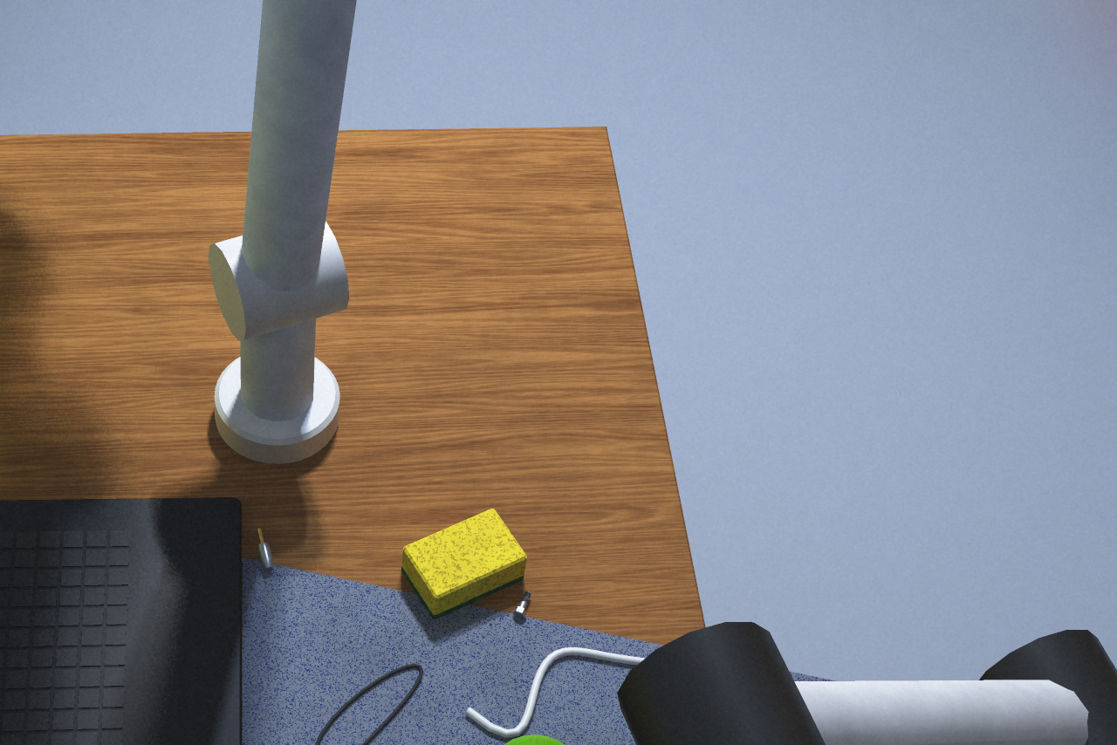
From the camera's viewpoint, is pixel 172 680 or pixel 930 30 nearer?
pixel 172 680

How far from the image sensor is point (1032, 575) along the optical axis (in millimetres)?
2634

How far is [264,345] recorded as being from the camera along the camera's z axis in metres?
1.778

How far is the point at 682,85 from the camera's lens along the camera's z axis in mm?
3113

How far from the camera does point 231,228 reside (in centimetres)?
203.6

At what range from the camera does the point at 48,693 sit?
1.693m

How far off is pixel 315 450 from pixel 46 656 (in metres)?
0.299

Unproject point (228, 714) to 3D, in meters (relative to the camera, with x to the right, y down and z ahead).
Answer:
(-0.261, 0.270, 1.700)

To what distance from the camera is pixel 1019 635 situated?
8.453 ft

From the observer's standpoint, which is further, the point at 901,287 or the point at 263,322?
the point at 901,287

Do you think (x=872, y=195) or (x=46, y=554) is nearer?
(x=46, y=554)

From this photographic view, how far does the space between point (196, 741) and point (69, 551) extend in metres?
0.208

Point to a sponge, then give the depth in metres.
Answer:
[463,563], 1.785 metres

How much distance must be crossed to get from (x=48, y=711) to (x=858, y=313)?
1.473 meters

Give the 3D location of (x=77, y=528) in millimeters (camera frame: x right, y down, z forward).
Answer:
(-401, 130, 1793)

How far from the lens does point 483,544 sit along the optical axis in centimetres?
179.9

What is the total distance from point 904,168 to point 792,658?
849 millimetres

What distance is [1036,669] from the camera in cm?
144.1
